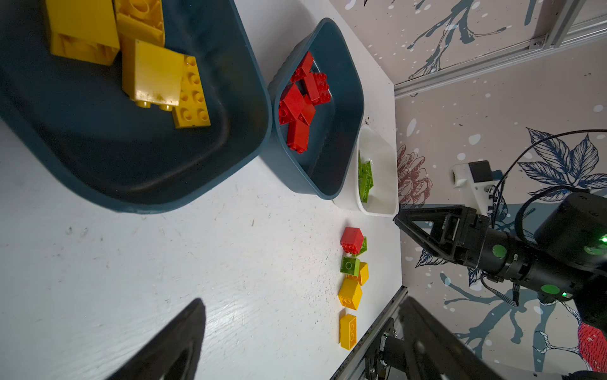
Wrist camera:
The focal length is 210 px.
Q: You're trying to reach the green lego seen at 351,263. Move left or right?
A: The answer is right.
Q: Along the approach direction, how far is the green lego seen at 351,263 past the fingertips? No need to be exact.
A: Around 0.26m forward.
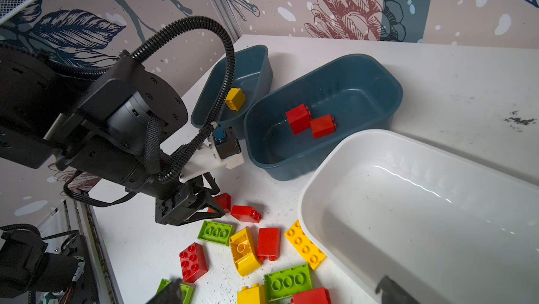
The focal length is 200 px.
Q: You're trying to reach the yellow lego seen at 307,249. Move left or right?
A: The answer is right.
Q: Along the approach direction, how far is the yellow curved plastic brick seen at 242,246 past the fingertips? No need to be exact.
A: Around 0.17m forward.
